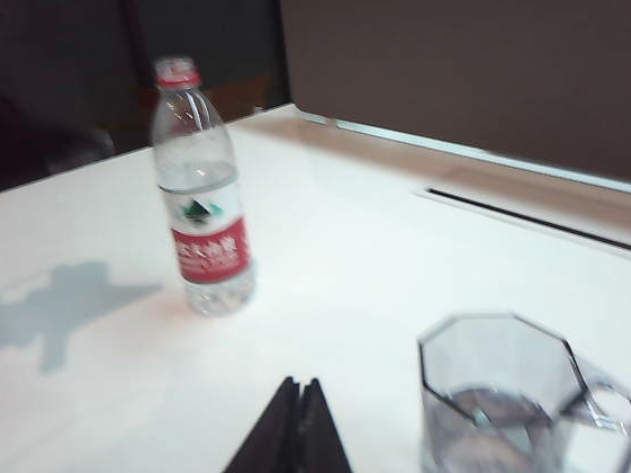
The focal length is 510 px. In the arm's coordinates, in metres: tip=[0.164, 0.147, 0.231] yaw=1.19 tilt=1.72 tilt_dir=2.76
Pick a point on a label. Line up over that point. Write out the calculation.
Label: pixel (206, 219)
Spot straight below the gripper: below the image
Gap right in the image ~ -0.122 m
Gap up in the image ~ 0.312 m
Image right, in the arm's axes = (cos(yaw), sin(yaw)) = (cos(1.19), sin(1.19)) = (0.372, 0.928)
Image up, in the arm's axes = (-sin(yaw), cos(yaw)) = (-0.928, 0.372)
Move = gap right * image right + gap up * image up = -0.122 * (0.372, 0.928) + 0.312 * (-0.928, 0.372) = (-0.335, 0.003) m
Goal = tip + move = (0.164, 0.147) + (-0.335, 0.003) = (-0.171, 0.150) m
Length of the move = sqrt((-0.335)**2 + 0.003**2) = 0.335 m
Lined up already (within 0.02 m)? 0.335 >= 0.02, so no
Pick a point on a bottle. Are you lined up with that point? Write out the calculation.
Bottle: pixel (196, 171)
Spot straight below the gripper: below the image
Gap right in the image ~ -0.124 m
Gap up in the image ~ 0.313 m
Image right, in the arm's axes = (cos(yaw), sin(yaw)) = (cos(1.19), sin(1.19)) = (0.372, 0.928)
Image up, in the arm's axes = (-sin(yaw), cos(yaw)) = (-0.928, 0.372)
Move = gap right * image right + gap up * image up = -0.124 * (0.372, 0.928) + 0.313 * (-0.928, 0.372) = (-0.337, 0.001) m
Goal = tip + move = (0.164, 0.147) + (-0.337, 0.001) = (-0.173, 0.148) m
Length of the move = sqrt((-0.337)**2 + 0.001**2) = 0.337 m
Lined up (within 0.02 m)? 0.337 >= 0.02, so no
